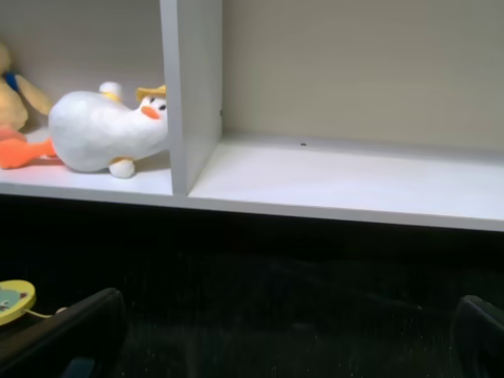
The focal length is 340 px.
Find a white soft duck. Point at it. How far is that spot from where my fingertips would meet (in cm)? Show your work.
Where the fingertips would meet: at (293, 294), depth: about 9.8 cm
White soft duck: at (104, 134), depth: about 34.8 cm
Ahead = object depth - fingertip depth = 34.8 - 9.8 = 25.0 cm
Right of the fingertips: about -19.2 cm
Down from the fingertips: about -8.8 cm
Straight-line distance = sqrt(ahead^2 + right^2 + down^2) = sqrt(25.0^2 + (-19.2)^2 + (-8.8)^2) = 32.7 cm
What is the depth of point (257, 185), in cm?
37.2
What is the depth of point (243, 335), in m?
0.320
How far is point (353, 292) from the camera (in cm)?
37.6
